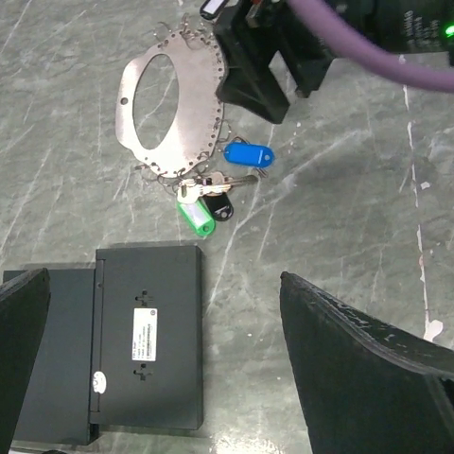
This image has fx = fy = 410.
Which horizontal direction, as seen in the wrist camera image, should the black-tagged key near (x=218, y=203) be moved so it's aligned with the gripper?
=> Left.
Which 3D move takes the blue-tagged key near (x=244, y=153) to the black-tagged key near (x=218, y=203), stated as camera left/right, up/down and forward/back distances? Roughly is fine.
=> 1 inch left, 2 inches down, 0 inches forward.
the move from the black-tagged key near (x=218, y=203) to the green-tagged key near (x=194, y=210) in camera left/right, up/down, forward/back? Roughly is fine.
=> 1 inch left, 0 inches down, 0 inches forward.
